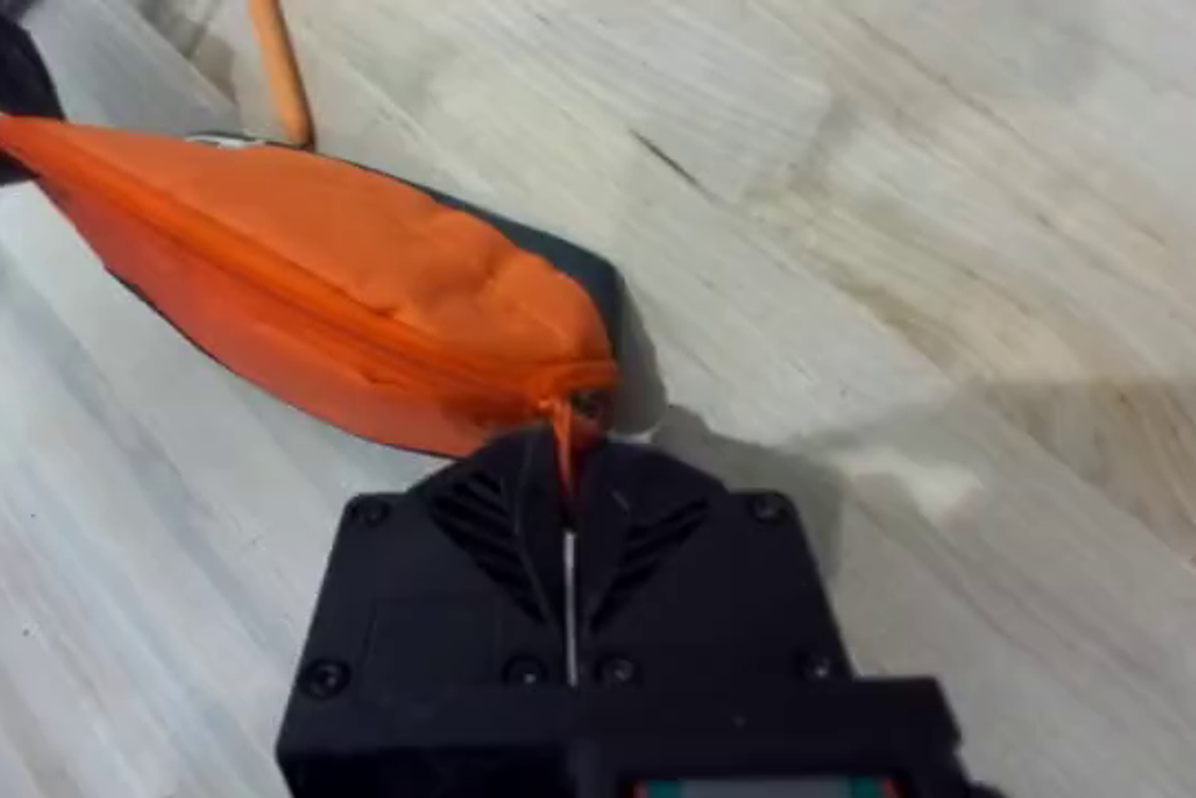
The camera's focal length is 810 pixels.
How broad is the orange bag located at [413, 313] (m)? 0.072
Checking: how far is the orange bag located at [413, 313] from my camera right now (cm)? 21.9
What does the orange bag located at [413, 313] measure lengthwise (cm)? 18.9
